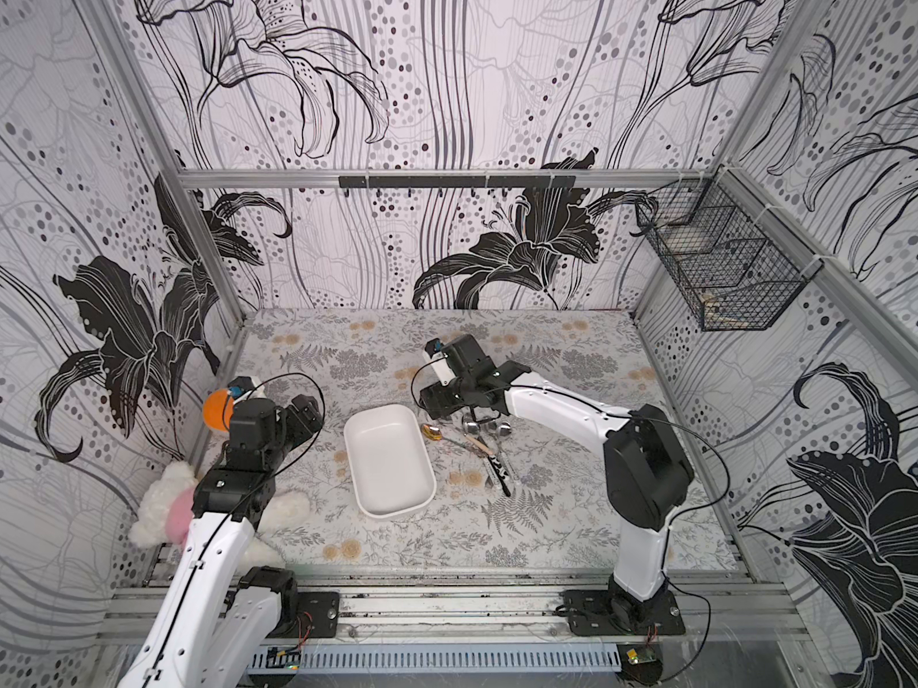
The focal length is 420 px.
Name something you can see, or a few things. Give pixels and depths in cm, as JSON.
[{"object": "white rectangular storage box", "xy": [391, 461], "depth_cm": 94.0}, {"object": "white pink plush toy", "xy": [169, 506], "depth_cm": 77.8}, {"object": "black wire basket", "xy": [724, 250], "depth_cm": 91.1}, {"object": "black bar on rail", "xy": [345, 182], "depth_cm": 92.5}, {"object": "white slotted cable duct", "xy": [531, 655], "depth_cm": 71.6}]
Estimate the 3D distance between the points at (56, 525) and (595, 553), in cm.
93.1
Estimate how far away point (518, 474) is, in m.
0.920
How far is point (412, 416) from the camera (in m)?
0.944
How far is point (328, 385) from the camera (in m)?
1.082
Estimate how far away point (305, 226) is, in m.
1.057
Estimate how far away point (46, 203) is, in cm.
62.1
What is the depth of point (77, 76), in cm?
68.0
